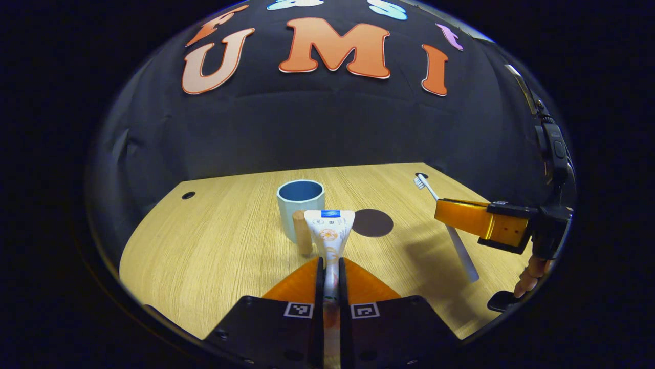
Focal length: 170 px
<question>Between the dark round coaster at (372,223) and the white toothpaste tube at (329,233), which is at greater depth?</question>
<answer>the dark round coaster</answer>
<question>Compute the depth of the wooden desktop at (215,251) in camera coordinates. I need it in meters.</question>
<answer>0.279 metres</answer>
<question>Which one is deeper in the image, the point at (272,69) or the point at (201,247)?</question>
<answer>the point at (272,69)</answer>
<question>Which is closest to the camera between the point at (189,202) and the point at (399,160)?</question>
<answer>the point at (189,202)</answer>
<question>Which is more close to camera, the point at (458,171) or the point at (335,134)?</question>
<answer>the point at (335,134)</answer>
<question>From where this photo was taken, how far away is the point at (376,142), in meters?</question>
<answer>0.548 metres</answer>
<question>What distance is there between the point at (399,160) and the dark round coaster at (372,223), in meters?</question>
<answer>0.369 metres</answer>
